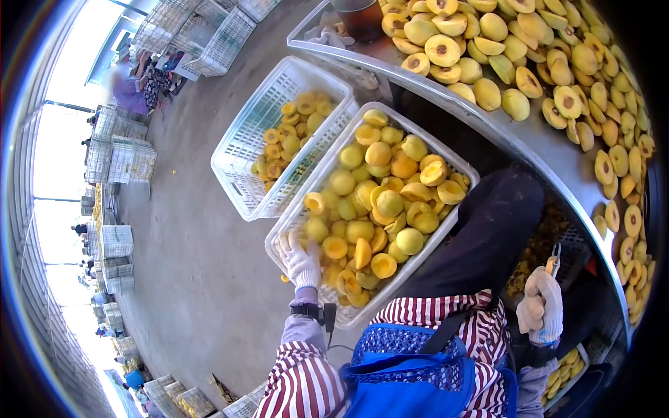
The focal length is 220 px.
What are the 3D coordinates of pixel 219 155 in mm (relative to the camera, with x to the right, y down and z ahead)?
(-454, -198, 753)

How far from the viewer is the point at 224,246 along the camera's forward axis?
3.415 feet

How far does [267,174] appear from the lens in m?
0.86

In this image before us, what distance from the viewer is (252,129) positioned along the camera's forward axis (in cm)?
78.6

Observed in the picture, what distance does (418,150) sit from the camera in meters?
0.47

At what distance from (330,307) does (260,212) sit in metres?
0.37

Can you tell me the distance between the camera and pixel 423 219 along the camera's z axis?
47.6 cm

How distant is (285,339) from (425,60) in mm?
595

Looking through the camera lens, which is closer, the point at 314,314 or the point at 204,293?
the point at 314,314

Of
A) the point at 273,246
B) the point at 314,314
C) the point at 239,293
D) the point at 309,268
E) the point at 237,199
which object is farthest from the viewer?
the point at 239,293

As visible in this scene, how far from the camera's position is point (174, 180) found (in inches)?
52.33

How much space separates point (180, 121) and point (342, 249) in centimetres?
180.5

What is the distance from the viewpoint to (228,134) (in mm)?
729

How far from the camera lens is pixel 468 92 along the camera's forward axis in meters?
0.29

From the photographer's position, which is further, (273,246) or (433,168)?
(273,246)

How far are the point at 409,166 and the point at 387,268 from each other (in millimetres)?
254

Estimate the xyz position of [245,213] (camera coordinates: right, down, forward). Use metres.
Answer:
(-0.291, 0.026, 0.664)

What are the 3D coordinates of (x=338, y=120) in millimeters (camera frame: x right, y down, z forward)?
(14, -252, 601)

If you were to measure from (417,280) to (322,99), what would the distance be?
2.466ft

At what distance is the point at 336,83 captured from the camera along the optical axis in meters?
0.57

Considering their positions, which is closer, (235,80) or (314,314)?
(314,314)

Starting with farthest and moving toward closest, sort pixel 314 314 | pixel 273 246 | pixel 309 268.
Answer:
pixel 273 246
pixel 309 268
pixel 314 314

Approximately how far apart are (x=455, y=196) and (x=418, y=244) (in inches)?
5.48
